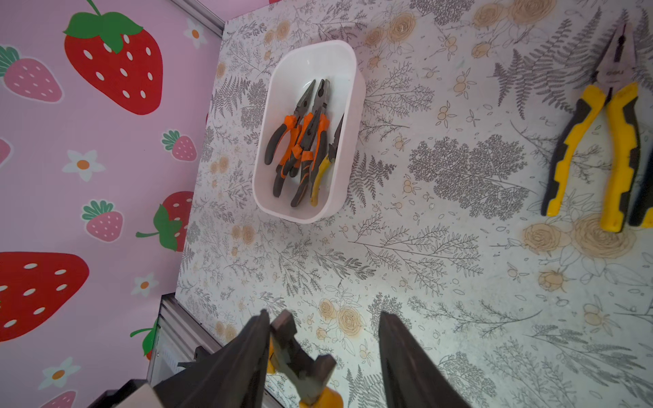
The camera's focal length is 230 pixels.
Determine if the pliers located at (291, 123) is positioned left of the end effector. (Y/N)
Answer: Y
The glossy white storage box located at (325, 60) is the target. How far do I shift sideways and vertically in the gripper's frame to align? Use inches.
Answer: 0.1 in right and 4.4 in up
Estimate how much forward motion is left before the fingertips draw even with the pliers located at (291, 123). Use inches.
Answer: 13.8 in
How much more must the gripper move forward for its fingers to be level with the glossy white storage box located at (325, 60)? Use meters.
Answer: 0.365 m
